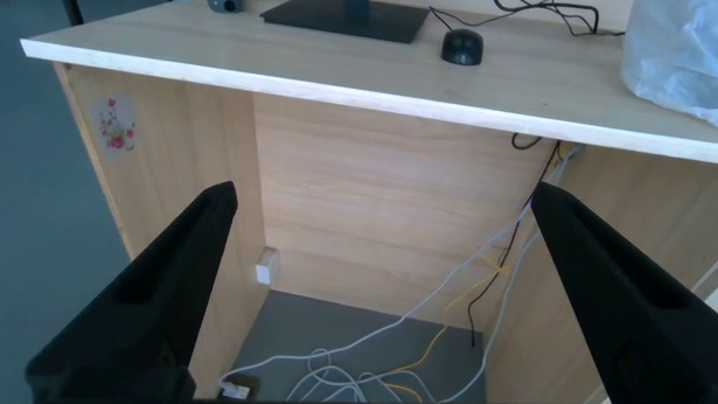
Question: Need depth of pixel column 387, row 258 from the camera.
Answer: 111.7cm.

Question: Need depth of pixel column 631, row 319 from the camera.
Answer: 8.3cm.

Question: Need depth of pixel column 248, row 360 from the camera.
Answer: 111.1cm.

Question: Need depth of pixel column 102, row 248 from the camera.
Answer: 137.4cm.

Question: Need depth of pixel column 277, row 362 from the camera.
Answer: 111.2cm.

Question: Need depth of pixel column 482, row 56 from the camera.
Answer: 49.8cm.

